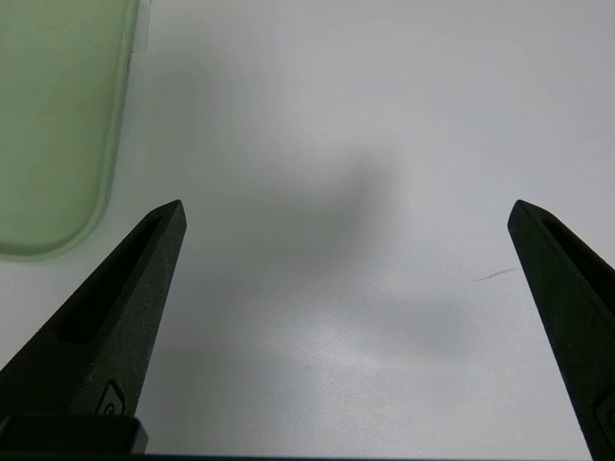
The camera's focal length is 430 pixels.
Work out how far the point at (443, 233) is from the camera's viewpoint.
22.1 cm
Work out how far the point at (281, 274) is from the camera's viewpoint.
21.4 cm
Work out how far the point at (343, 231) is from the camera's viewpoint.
21.7 cm
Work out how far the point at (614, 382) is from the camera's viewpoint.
7.3 cm
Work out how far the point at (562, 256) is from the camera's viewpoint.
9.1 cm
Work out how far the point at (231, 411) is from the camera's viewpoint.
20.8 cm
